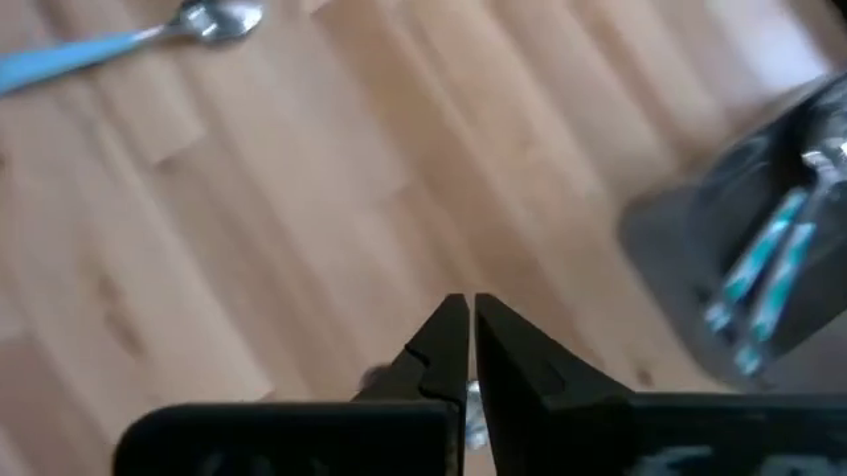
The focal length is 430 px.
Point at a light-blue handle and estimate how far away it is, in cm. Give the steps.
Pixel: (743, 277)
Edge pixels: (710, 326), (801, 188)
Apparent size = √((801 − 710)² + (326 − 188)²) = 165 px
Real size ≈ 9.7 cm
Distance from the camera = focal length × real size ÷ apparent size = 430 × 9.7 ÷ 165 = 25.3 cm
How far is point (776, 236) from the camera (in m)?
0.241
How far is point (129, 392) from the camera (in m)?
0.233
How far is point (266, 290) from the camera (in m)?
0.240
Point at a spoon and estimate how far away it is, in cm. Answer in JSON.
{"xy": [209, 20], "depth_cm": 24.4}
